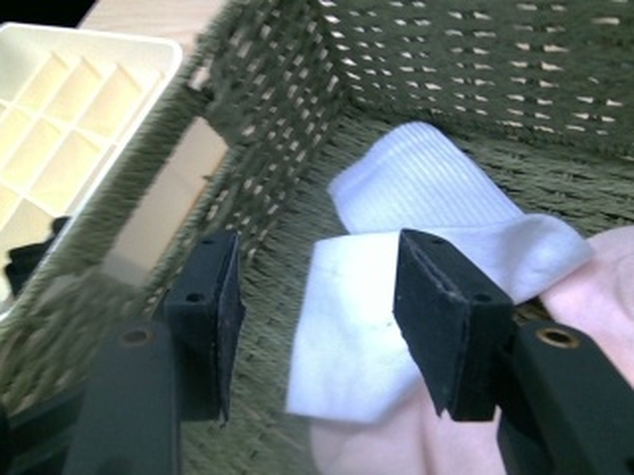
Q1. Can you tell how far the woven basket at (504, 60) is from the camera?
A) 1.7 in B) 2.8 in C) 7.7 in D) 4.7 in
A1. C

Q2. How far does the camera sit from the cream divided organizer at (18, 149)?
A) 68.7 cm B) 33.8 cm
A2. B

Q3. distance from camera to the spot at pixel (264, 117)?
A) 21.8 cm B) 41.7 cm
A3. A

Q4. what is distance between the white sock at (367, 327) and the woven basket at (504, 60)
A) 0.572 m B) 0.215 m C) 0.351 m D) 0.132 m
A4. D

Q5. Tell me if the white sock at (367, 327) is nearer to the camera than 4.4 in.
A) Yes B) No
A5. B

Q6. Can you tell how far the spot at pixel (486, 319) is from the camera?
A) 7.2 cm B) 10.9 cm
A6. A

